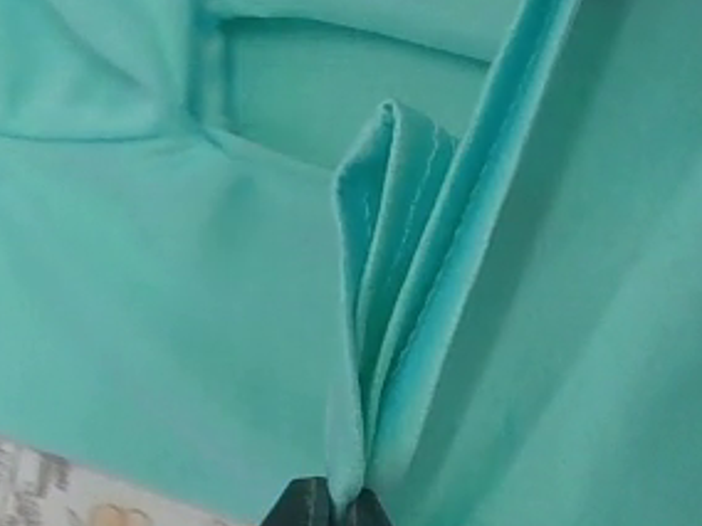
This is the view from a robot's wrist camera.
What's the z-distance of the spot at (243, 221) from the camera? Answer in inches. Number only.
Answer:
9.8
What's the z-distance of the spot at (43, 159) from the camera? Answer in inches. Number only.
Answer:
10.4
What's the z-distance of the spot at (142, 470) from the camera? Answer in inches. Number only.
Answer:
10.0
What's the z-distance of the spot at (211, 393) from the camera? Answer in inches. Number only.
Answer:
9.6
